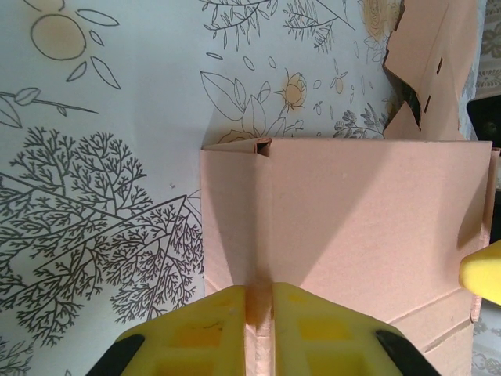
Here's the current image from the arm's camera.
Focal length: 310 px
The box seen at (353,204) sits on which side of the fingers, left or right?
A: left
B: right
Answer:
B: right
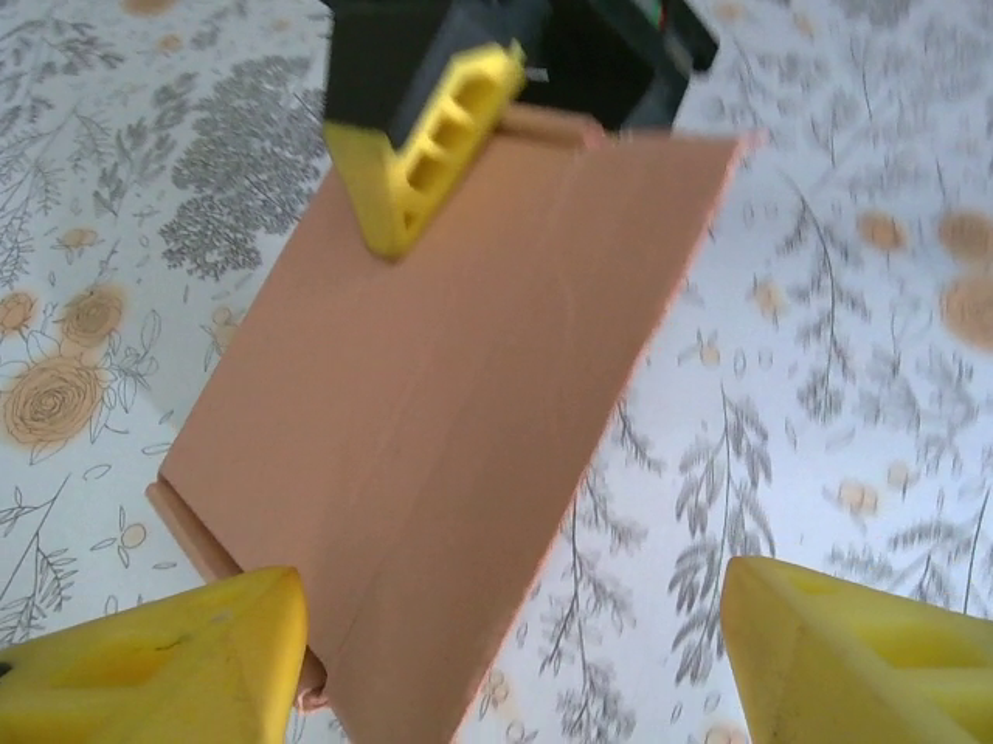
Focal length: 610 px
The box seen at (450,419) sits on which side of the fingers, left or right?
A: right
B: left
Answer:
B: left
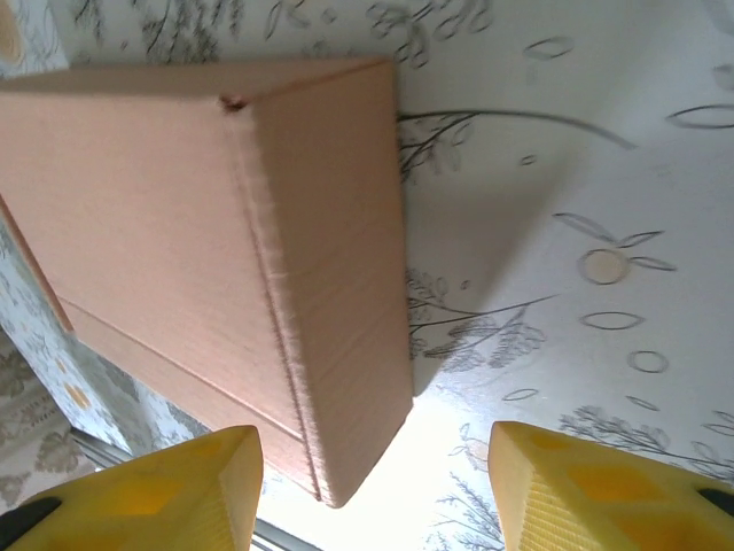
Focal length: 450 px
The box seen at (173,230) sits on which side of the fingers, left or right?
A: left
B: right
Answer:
A: left
